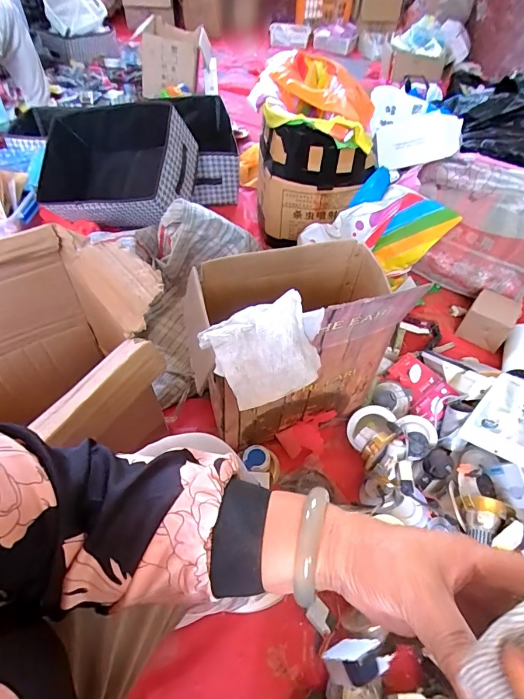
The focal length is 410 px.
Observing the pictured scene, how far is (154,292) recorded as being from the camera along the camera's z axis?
557mm

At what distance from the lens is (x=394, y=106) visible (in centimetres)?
153.5

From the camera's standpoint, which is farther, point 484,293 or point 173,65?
point 173,65

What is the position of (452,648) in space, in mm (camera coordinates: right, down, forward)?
(91, 143, 195)

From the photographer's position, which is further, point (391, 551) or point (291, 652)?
point (291, 652)

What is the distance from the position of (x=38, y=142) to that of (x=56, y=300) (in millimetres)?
1108

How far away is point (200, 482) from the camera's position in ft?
0.94

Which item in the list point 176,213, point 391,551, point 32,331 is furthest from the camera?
point 176,213

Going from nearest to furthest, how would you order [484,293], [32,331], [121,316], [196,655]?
[121,316] → [196,655] → [32,331] → [484,293]

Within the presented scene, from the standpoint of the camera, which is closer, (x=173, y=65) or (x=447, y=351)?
(x=447, y=351)

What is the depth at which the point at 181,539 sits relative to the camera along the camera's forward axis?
266 millimetres

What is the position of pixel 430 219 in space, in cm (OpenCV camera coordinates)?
(47.9, -37.0, 115.7)

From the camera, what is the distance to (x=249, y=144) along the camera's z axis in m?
1.83

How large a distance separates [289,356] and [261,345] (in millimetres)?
36

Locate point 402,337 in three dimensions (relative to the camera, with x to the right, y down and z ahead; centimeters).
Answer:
(36.4, -3.1, 105.9)

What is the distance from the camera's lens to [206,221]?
1.01m

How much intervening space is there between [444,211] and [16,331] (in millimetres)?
1104

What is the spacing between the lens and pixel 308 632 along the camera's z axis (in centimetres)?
68.3

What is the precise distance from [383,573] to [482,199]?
1.22 metres

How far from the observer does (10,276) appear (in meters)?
0.63

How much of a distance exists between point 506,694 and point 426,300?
1.14 meters

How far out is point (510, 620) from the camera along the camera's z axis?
0.18 metres

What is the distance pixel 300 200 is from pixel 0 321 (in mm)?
822
